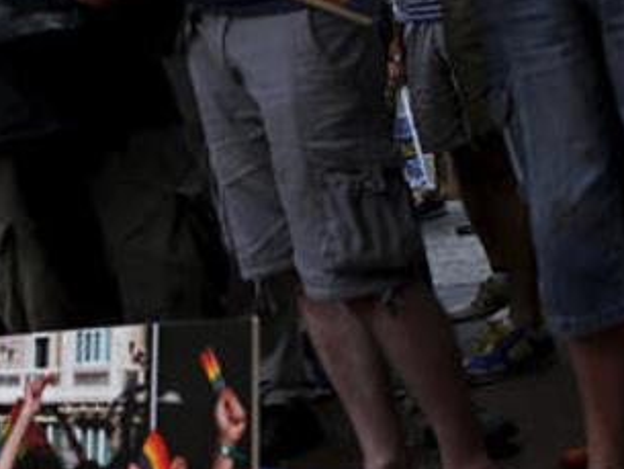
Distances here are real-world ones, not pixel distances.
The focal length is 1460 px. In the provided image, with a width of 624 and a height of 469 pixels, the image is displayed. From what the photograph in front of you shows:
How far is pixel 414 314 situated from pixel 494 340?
1.62 m

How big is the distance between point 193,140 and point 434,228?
16.9ft

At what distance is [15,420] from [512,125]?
2.92ft

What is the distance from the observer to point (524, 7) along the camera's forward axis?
222 cm

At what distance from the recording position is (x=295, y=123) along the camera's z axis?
8.36 ft

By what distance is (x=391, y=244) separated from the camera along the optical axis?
2.57m

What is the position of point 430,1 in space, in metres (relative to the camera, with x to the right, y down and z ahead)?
(0.33, -0.65, 4.16)

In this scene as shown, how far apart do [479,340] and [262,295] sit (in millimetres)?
1086

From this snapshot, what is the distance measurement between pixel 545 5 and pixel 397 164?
493mm

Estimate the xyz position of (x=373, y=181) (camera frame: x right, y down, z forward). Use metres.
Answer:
(0.10, -0.09, 2.57)

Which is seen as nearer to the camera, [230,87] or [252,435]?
[252,435]

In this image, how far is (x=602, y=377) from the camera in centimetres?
232

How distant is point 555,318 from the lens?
7.47 feet

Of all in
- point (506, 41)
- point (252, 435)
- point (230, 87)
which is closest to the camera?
point (252, 435)

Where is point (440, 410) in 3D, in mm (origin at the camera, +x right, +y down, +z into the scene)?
(226, 311, 2595)

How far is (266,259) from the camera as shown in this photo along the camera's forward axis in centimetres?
284

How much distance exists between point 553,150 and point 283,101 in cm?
53

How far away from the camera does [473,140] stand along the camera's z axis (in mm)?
4103

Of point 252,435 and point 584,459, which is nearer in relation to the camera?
point 252,435

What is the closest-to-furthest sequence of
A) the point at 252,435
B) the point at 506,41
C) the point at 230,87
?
the point at 252,435, the point at 506,41, the point at 230,87

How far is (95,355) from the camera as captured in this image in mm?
2086

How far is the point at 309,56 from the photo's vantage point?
8.25 ft

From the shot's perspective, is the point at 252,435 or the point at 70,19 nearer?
the point at 252,435
